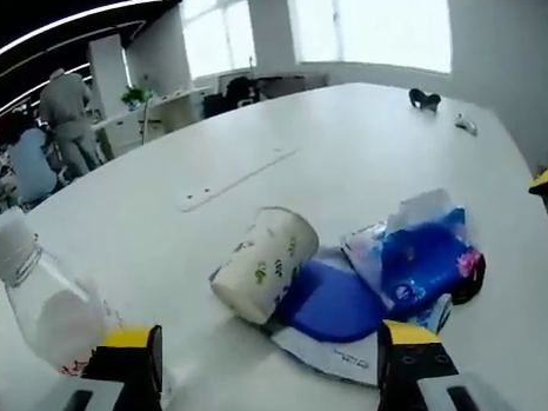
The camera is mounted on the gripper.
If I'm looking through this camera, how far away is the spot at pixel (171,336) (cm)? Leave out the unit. 19.8
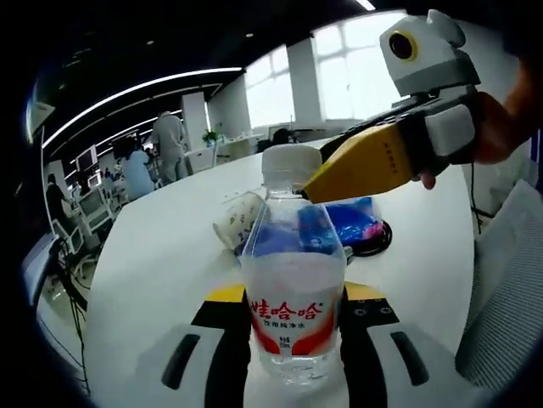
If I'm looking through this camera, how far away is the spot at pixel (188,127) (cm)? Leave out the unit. 449.8
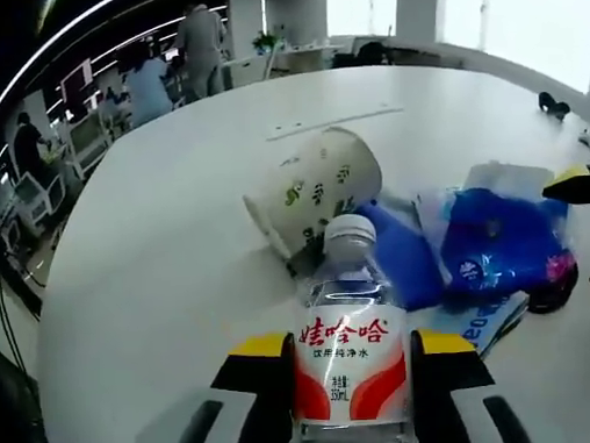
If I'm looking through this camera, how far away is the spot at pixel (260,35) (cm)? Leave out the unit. 279.0
